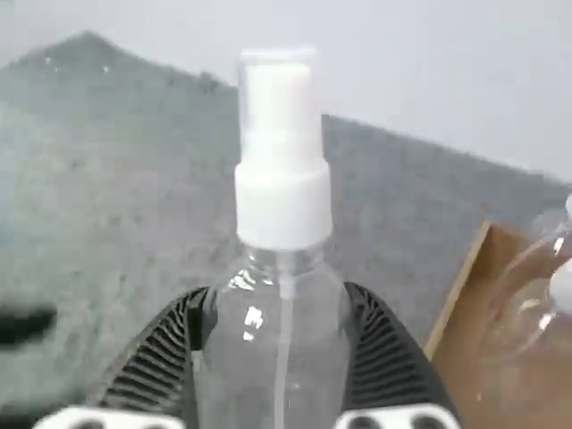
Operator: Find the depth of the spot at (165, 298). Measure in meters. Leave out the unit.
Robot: 0.306
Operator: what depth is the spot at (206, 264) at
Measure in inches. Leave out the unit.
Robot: 12.9
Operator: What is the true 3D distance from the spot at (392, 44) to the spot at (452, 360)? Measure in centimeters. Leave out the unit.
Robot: 31.4
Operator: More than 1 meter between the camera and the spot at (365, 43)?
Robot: No.
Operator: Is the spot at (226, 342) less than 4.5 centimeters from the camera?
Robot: No.
